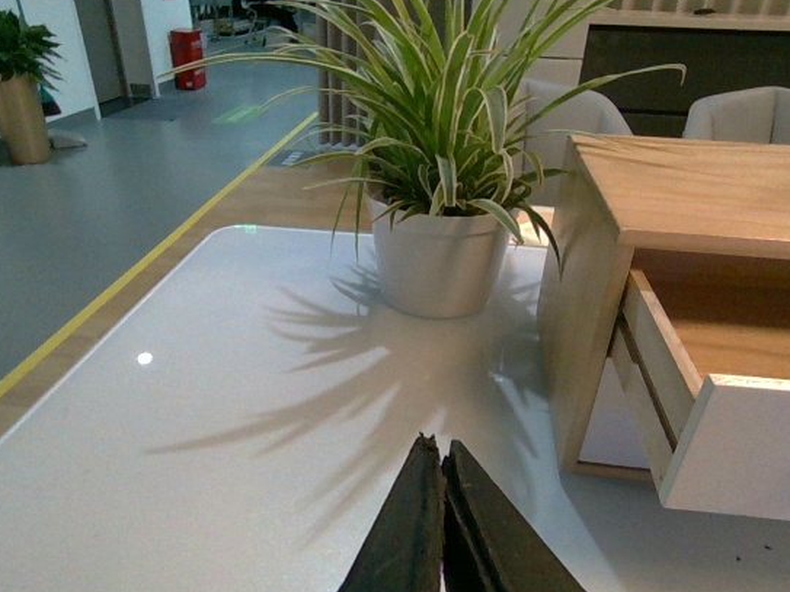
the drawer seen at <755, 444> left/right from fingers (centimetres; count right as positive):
+15.6
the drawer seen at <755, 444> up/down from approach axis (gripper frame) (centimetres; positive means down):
+10.1
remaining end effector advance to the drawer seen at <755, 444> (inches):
4.7
